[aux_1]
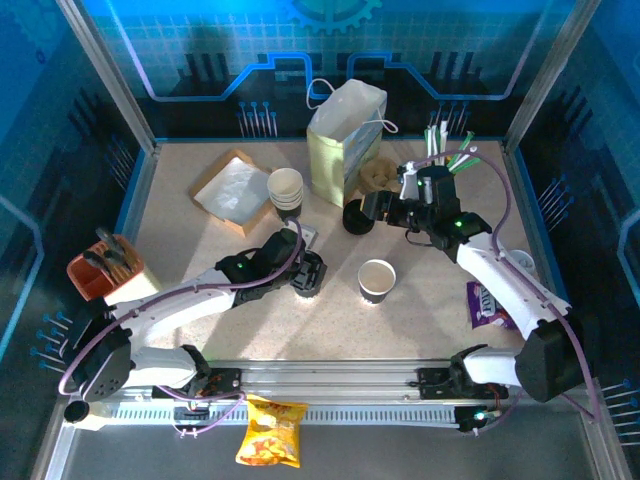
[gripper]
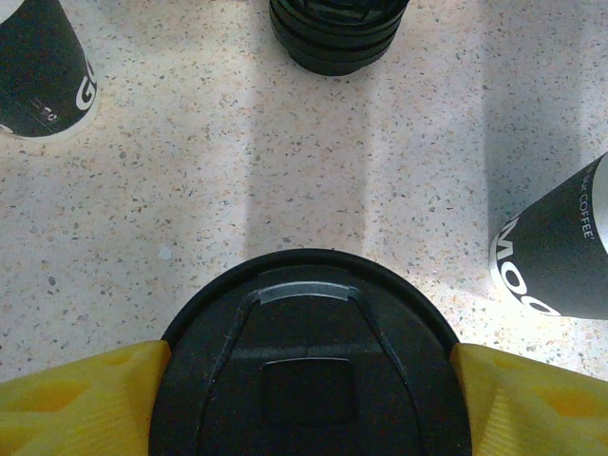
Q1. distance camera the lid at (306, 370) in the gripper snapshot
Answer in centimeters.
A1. Estimated at 8.6 centimetres.

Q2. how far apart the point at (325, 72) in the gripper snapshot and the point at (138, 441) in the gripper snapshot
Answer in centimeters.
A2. I get 24.1 centimetres.

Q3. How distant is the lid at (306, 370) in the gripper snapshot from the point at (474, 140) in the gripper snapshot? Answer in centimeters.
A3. I get 23.2 centimetres.

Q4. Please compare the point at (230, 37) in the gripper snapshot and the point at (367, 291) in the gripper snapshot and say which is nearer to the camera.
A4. That would be the point at (367, 291) in the gripper snapshot.

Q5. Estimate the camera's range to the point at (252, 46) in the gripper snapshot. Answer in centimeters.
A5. Maybe 26.6 centimetres.

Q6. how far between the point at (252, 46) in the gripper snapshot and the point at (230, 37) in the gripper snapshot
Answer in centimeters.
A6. It comes to 1.7 centimetres.

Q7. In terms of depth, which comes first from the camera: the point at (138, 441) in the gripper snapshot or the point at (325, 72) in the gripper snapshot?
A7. That's the point at (138, 441) in the gripper snapshot.

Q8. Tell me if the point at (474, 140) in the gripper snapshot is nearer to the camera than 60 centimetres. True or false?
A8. true

